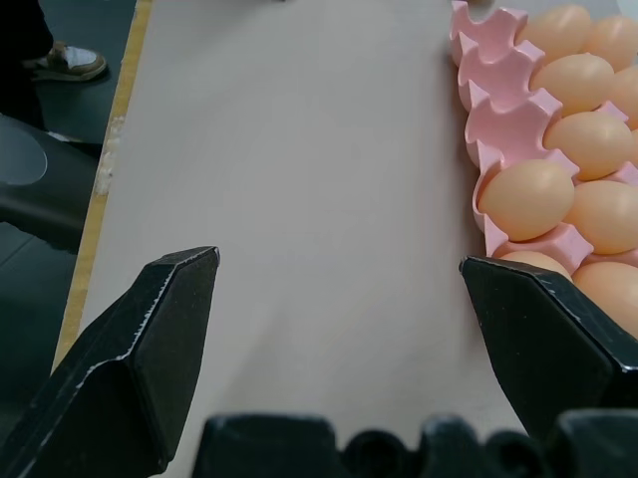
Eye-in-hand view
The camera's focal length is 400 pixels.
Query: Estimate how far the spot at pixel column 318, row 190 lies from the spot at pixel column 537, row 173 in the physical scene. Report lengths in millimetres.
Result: The vector from the spot at pixel column 537, row 173 to the spot at pixel column 318, row 190 has a length of 113 mm.
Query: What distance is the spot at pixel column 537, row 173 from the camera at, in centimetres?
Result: The distance between the lens and the spot at pixel column 537, row 173 is 19.6 cm.
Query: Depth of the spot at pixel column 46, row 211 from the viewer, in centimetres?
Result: In camera coordinates, the spot at pixel column 46, row 211 has a depth of 36.4 cm.
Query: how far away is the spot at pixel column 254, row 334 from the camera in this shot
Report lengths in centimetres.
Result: Seen from the camera, the spot at pixel column 254, row 334 lies at a depth of 18.5 cm.
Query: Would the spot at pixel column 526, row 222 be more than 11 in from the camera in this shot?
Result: no
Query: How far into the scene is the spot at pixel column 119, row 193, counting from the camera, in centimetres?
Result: The spot at pixel column 119, row 193 is at a depth of 20.5 cm.
